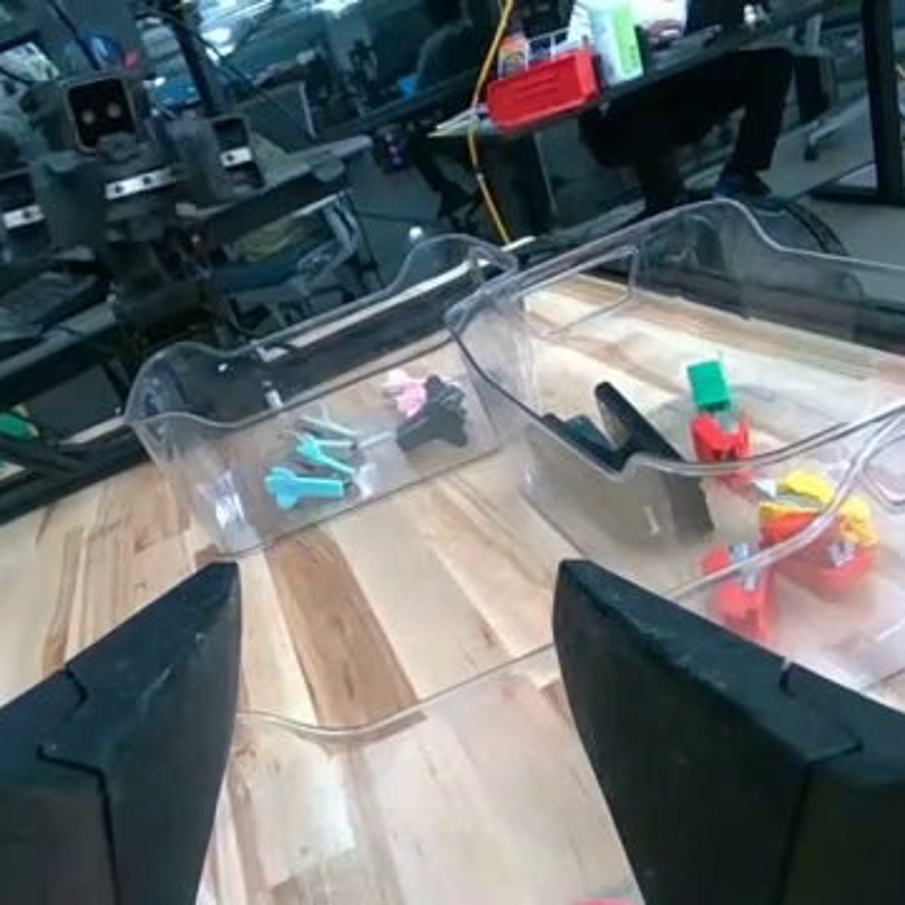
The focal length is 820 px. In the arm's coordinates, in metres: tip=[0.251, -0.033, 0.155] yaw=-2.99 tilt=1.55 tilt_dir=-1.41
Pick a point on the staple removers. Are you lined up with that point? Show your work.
Staple removers: at (318, 471)
Where the gripper would land, going straight down: below the image
Offset right in the image ≈ -0.069 m
Offset up in the image ≈ 0.370 m
Image right, in the arm's axes = (cos(yaw), sin(yaw)) = (cos(-2.99), sin(-2.99)) = (-0.989, -0.151)
Image up, in the arm's axes = (-sin(yaw), cos(yaw)) = (0.151, -0.989)
Move = offset right · image right + offset up · image up = -0.069 · (-0.989, -0.151) + 0.370 · (0.151, -0.989) = (0.124, -0.356) m
New position = tip + move = (0.251, -0.033) + (0.124, -0.356) = (0.375, -0.389) m
Distance to move = √(0.124² + (-0.356)²) = 0.377 m
Lined up (within 0.02 m)? 0.377 ≥ 0.02, so no
